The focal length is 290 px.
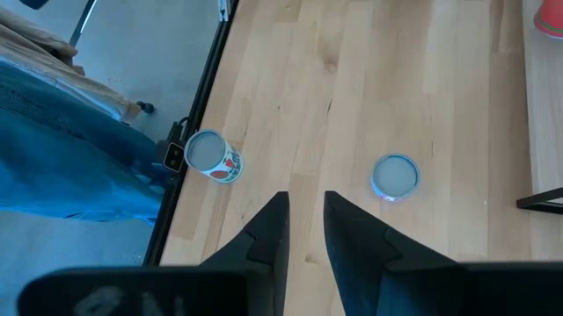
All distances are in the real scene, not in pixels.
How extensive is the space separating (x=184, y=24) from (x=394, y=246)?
194.1 cm

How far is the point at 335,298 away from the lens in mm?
395

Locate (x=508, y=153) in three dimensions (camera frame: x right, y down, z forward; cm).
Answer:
(32.6, -0.4, 40.1)

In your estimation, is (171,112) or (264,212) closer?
(264,212)

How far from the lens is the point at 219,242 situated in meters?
0.460

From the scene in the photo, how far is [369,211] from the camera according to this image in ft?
1.384

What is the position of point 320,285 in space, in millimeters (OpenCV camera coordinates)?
(57, 186, 405)

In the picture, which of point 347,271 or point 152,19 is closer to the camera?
point 347,271

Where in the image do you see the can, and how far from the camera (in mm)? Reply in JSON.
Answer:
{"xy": [395, 175], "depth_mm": 405}

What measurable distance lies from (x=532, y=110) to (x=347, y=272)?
436 millimetres

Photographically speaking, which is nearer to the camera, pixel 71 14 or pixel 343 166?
pixel 343 166

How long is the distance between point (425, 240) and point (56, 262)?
1.757 m

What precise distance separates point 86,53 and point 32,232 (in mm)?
1135

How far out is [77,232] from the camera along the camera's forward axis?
57.47 inches

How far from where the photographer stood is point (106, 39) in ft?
6.012

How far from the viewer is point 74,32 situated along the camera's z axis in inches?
72.80

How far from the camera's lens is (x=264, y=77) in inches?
21.33

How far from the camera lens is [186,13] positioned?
1.740 m
